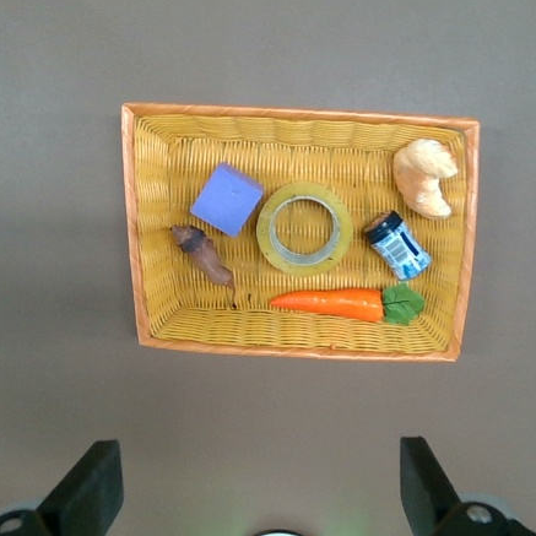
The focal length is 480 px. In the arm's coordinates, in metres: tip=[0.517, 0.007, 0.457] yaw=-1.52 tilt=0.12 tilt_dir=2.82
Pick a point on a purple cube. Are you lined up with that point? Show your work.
Purple cube: pixel (229, 198)
Spot straight below the gripper: (296, 240)
Offset right in the image ≈ -0.072 m
Offset up in the image ≈ 0.058 m
Image right, in the arm's axes = (cos(yaw), sin(yaw)) = (cos(-1.52), sin(-1.52)) = (0.051, -0.999)
Image up, in the arm's axes = (-sin(yaw), cos(yaw)) = (0.999, 0.051)
Move = offset right × image right + offset up × image up = -0.072 × (0.051, -0.999) + 0.058 × (0.999, 0.051) = (0.054, 0.075) m
New position = tip + move = (0.517, 0.007) + (0.054, 0.075) = (0.571, 0.082) m
Length of the move = √(0.054² + 0.075²) = 0.092 m
Lined up (within 0.02 m)? 0.092 ≥ 0.02, so no
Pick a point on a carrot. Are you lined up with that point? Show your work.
Carrot: pixel (357, 302)
Spot straight below the gripper: (296, 240)
Offset right in the image ≈ 0.076 m
Offset up in the image ≈ -0.075 m
Image right, in the arm's axes = (cos(yaw), sin(yaw)) = (cos(-1.52), sin(-1.52)) = (0.051, -0.999)
Image up, in the arm's axes = (-sin(yaw), cos(yaw)) = (0.999, 0.051)
Move = offset right × image right + offset up × image up = 0.076 × (0.051, -0.999) + (-0.075) × (0.999, 0.051) = (-0.071, -0.080) m
New position = tip + move = (0.517, 0.007) + (-0.071, -0.080) = (0.446, -0.073) m
Length of the move = √((-0.071)² + (-0.080)²) = 0.107 m
Lined up (within 0.02 m)? 0.107 ≥ 0.02, so no
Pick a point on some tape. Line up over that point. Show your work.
Tape: pixel (297, 264)
Spot straight below the gripper: (296, 240)
Offset right in the image ≈ 0.002 m
Offset up in the image ≈ -0.028 m
Image right, in the arm's axes = (cos(yaw), sin(yaw)) = (cos(-1.52), sin(-1.52)) = (0.051, -0.999)
Image up, in the arm's axes = (-sin(yaw), cos(yaw)) = (0.999, 0.051)
Move = offset right × image right + offset up × image up = 0.002 × (0.051, -0.999) + (-0.028) × (0.999, 0.051) = (-0.028, -0.003) m
New position = tip + move = (0.517, 0.007) + (-0.028, -0.003) = (0.489, 0.004) m
Length of the move = √((-0.028)² + (-0.003)²) = 0.028 m
Lined up to begin with (within 0.02 m)? 0.028 ≥ 0.02, so no
